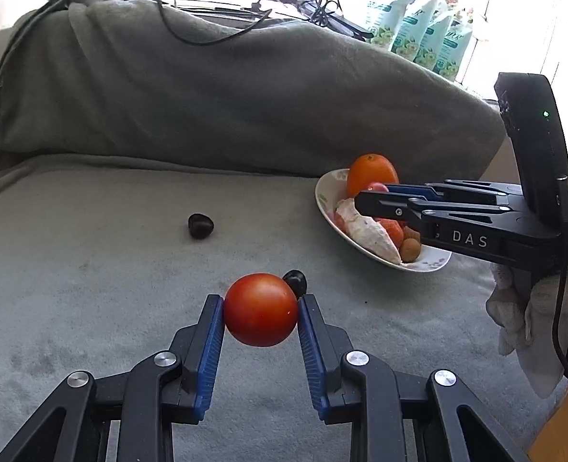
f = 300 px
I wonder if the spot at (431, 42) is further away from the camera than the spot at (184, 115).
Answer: yes
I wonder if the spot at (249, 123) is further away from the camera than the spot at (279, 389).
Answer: yes
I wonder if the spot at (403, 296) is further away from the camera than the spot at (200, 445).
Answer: yes
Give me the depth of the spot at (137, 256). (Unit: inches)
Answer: 9.1
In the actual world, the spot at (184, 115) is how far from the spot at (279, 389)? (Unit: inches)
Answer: 10.9
